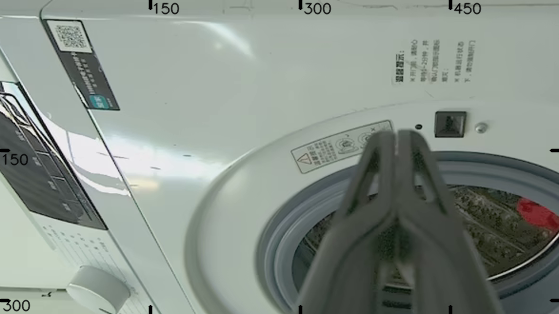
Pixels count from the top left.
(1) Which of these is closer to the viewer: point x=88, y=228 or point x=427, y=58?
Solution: Should be point x=427, y=58.
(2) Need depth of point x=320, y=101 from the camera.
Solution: About 31 cm from the camera.
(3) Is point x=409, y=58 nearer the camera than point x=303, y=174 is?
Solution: yes
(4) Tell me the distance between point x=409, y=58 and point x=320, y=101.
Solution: Roughly 7 cm.
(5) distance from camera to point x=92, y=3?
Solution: I'd estimate 31 cm.
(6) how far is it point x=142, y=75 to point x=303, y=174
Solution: Around 14 cm, point to point.
